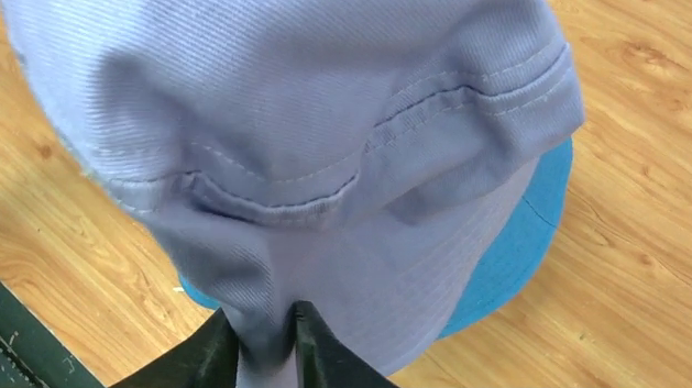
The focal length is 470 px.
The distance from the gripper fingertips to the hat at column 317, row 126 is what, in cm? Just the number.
6.5

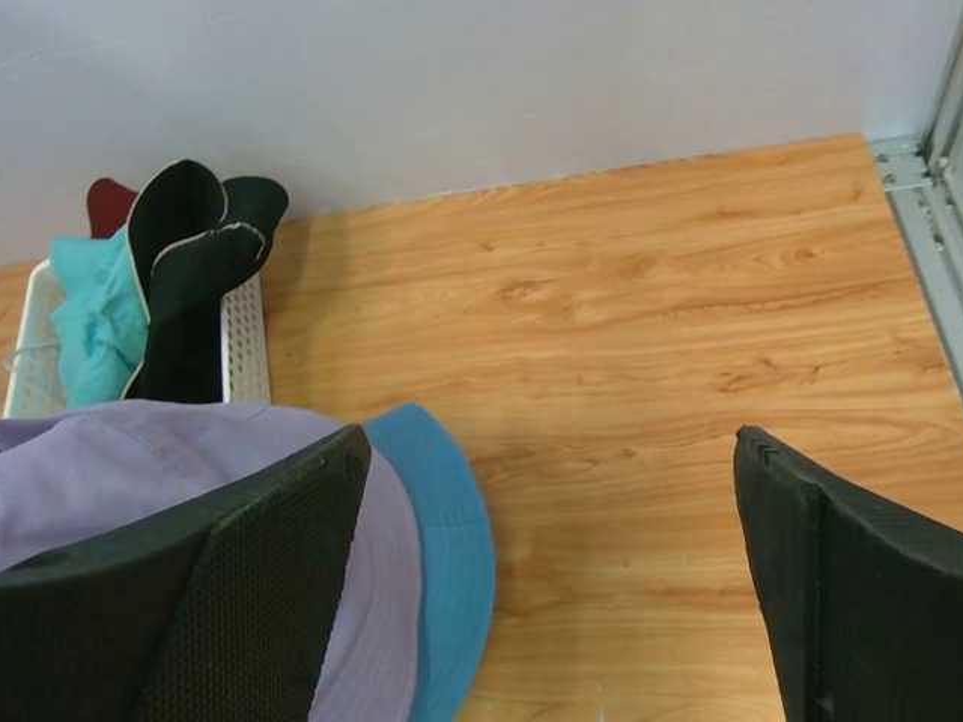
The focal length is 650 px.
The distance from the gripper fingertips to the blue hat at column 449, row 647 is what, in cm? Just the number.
27.8

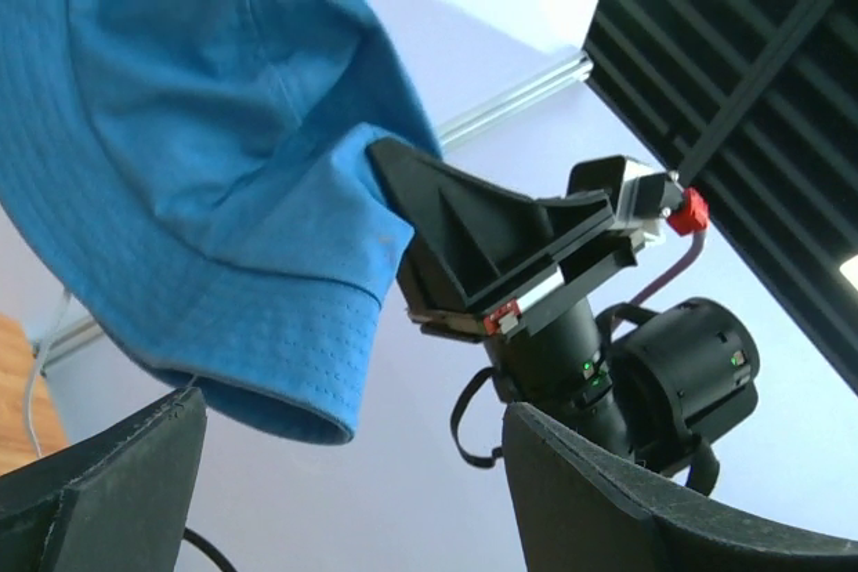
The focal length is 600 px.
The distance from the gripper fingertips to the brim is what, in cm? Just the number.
6.8

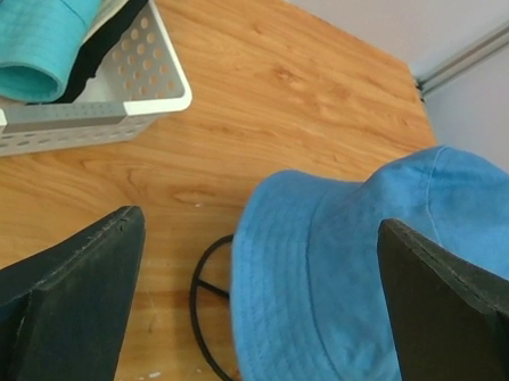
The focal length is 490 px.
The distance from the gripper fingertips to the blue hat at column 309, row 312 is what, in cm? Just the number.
15.1

